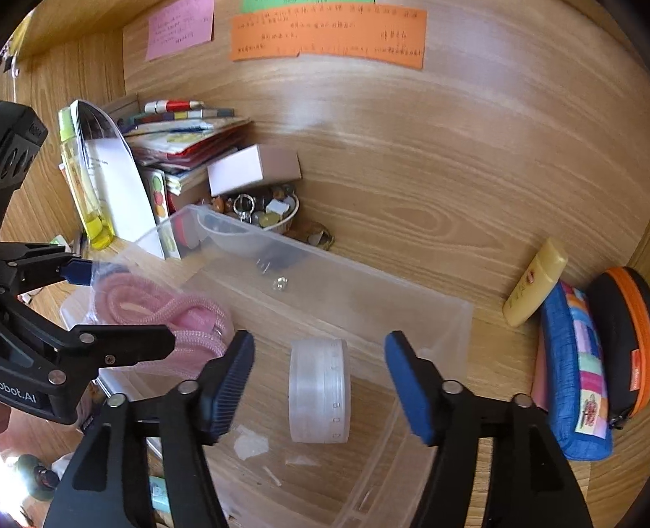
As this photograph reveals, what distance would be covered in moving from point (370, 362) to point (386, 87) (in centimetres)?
24.3

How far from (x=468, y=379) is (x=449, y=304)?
0.313 ft

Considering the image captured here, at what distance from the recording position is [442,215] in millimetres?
248

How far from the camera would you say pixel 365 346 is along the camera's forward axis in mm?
208

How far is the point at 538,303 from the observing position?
192 millimetres

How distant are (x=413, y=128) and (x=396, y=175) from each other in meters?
0.053

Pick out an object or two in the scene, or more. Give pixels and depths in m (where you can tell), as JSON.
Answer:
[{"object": "orange note", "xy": [328, 35]}, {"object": "white jar", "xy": [320, 390], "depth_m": 0.115}]

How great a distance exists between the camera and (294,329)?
21.8 centimetres

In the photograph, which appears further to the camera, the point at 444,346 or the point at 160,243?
the point at 160,243

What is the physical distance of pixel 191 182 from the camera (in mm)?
231

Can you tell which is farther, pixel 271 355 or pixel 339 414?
pixel 271 355

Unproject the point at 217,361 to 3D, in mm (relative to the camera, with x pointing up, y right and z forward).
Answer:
(-37, -40, 87)

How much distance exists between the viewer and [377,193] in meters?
0.264

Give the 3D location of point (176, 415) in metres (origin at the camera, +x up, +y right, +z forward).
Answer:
(-0.044, -0.043, 0.057)

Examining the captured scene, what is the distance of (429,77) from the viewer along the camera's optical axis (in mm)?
172

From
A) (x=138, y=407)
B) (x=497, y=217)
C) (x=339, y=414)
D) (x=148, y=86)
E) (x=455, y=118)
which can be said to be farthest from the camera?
(x=148, y=86)

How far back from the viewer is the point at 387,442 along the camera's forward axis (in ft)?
0.485

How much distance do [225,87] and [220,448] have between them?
14.34 inches
